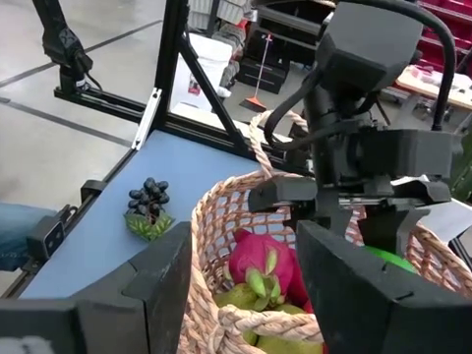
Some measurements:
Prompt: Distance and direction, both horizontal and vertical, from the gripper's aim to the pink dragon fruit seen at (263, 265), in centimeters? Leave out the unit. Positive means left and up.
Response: [-5.0, -18.0]

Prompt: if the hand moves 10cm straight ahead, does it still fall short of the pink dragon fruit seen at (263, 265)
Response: Yes.

